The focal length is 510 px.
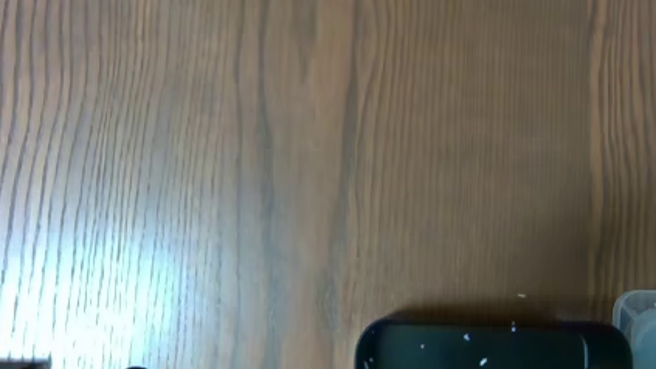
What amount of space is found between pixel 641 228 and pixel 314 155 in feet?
0.859

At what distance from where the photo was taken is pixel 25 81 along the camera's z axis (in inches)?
14.72

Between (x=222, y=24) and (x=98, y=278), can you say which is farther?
(x=222, y=24)

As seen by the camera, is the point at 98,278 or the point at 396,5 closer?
the point at 98,278

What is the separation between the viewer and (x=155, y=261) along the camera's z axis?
1.170ft

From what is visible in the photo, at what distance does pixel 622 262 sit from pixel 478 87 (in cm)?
17.7

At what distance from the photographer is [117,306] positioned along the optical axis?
13.81 inches

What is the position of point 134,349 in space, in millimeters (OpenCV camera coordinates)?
(-131, 113, 346)

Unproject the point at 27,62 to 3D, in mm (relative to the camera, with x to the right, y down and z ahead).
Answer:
(-212, -85, 376)

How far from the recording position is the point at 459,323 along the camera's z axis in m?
0.358

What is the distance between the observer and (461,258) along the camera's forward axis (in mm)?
366

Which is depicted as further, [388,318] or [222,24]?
[222,24]

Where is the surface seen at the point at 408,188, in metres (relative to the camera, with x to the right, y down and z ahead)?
(0.060, 0.003, 0.372)

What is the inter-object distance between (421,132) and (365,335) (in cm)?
15.6

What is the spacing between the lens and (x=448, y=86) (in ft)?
1.268

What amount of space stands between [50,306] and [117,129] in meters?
0.129

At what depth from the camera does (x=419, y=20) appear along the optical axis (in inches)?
15.51

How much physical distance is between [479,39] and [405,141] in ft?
0.339

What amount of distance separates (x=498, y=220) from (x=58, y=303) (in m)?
0.317

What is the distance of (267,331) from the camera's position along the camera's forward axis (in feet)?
1.154

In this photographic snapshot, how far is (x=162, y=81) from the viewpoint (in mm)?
378
